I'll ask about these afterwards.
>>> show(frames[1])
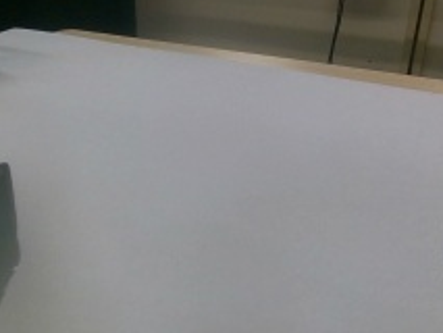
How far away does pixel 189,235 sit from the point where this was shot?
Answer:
0.245 m.
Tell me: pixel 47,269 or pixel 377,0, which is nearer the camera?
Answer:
Pixel 47,269.
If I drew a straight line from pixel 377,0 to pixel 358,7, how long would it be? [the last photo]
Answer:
0.058 m.
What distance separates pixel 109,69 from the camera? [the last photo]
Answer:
0.496 m.
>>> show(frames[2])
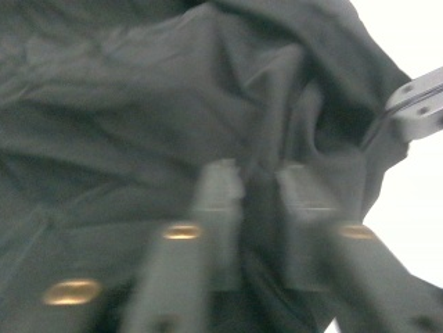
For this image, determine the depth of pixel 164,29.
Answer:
0.170 m.
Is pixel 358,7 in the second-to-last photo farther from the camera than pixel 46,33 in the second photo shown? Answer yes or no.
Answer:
Yes.
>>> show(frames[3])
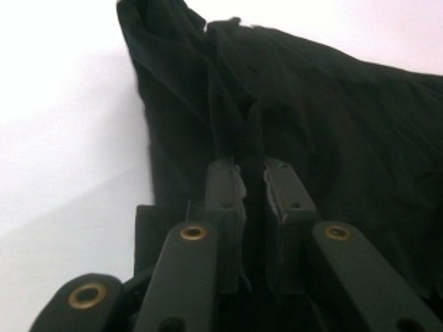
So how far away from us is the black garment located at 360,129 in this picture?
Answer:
0.184 m.
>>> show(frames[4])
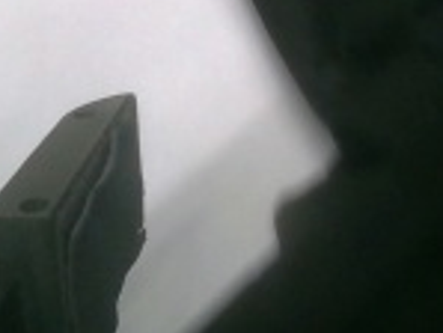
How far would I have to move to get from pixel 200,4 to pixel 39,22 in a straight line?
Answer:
0.039 m.
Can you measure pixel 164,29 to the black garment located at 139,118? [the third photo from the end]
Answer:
0.071 m.
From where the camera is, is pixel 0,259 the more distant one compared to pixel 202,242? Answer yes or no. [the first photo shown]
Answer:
No.
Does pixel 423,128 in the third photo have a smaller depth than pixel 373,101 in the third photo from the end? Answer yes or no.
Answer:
No.
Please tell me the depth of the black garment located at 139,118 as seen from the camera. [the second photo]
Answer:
0.129 m.
